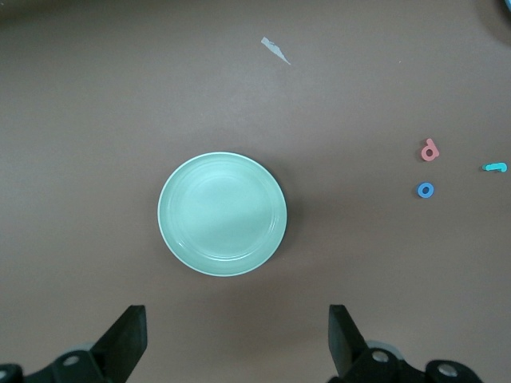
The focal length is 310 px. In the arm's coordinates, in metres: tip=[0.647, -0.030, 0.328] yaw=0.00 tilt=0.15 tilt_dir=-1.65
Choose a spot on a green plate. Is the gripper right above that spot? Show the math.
Green plate: at (222, 213)
Where the gripper would land: (253, 185)
Error right in the picture ≈ -0.051 m
Error up in the picture ≈ -0.044 m
Picture right, in the arm's axes = (cos(yaw), sin(yaw)) = (cos(0.00), sin(0.00)) = (1.000, 0.000)
Picture up, in the arm's axes = (-sin(yaw), cos(yaw)) = (0.000, 1.000)
Move = error right × picture right + error up × picture up = -0.051 × (1.000, 0.000) + (-0.044) × (0.000, 1.000) = (-0.051, -0.044) m
Goal = tip + move = (0.647, -0.030) + (-0.051, -0.044) = (0.596, -0.074) m
Length of the move = √((-0.051)² + (-0.044)²) = 0.067 m
Lined up (within 0.02 m)? 0.067 ≥ 0.02, so no
